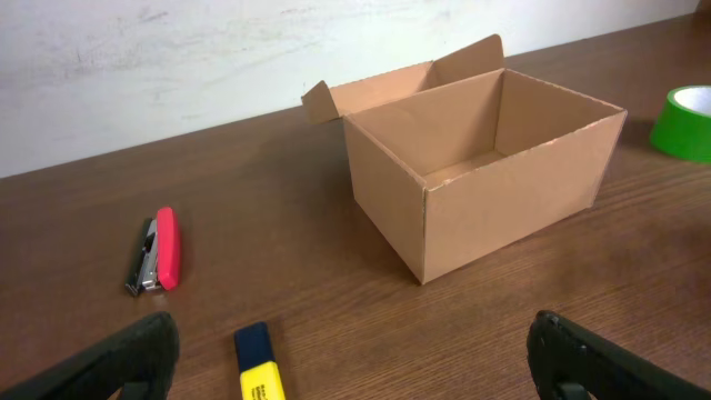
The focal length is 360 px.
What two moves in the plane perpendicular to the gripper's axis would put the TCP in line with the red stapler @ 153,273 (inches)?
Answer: left by 7.1 inches, down by 5.0 inches
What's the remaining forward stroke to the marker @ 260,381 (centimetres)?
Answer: about 8.6 centimetres
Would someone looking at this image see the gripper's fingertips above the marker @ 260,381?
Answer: yes
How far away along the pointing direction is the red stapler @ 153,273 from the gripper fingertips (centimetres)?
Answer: about 18.7 centimetres
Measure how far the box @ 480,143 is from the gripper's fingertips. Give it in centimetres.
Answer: about 37.6 centimetres
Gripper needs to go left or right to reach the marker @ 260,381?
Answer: left
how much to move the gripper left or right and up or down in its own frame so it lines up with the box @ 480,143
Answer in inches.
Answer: right by 5.8 inches, down by 2.2 inches
